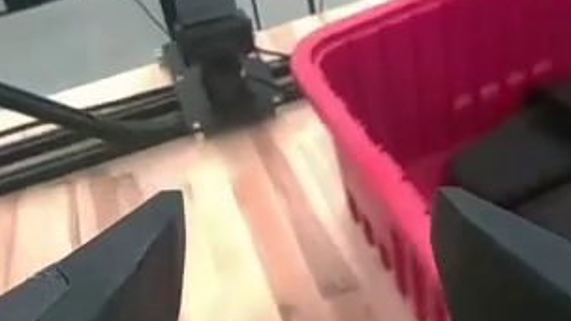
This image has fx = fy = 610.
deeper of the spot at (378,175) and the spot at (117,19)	spot at (117,19)
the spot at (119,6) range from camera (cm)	279.5
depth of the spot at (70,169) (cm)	74.4
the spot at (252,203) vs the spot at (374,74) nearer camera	spot at (374,74)
